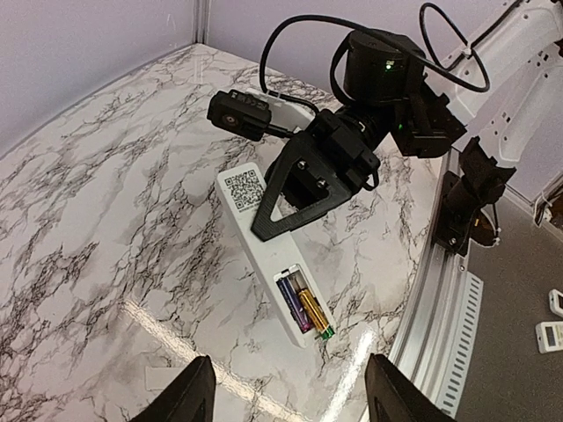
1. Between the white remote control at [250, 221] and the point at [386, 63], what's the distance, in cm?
It's about 17.2 cm.
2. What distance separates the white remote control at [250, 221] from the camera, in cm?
About 21.7 cm.
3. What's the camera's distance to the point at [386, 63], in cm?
I'd estimate 21.7 cm.
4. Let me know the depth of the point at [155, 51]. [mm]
It's roughly 634 mm from the lens.
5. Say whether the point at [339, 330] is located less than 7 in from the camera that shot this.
nope
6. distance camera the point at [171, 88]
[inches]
Close to 21.8 in.
